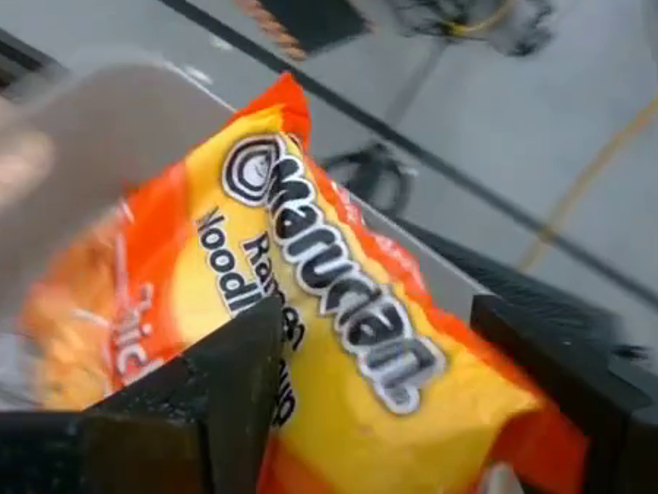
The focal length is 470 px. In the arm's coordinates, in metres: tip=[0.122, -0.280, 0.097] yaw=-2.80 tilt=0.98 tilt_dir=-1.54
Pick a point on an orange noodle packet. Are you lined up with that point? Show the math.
Orange noodle packet: at (299, 304)
Where the gripper would land if lowered straight down: (373, 313)
Error right in the picture ≈ -0.021 m
Error up in the picture ≈ -0.005 m
Picture right, in the arm's axes = (cos(yaw), sin(yaw)) = (cos(-2.80), sin(-2.80)) = (-0.942, -0.335)
Picture up, in the arm's axes = (-sin(yaw), cos(yaw)) = (0.335, -0.942)
Move = error right · picture right + error up · picture up = -0.021 · (-0.942, -0.335) + (-0.005) · (0.335, -0.942) = (0.018, 0.012) m
Target = tip + move = (0.122, -0.280) + (0.018, 0.012) = (0.140, -0.268) m
Length of the move = √(0.018² + 0.012²) = 0.022 m
Lined up (within 0.02 m)? 0.022 ≥ 0.02, so no
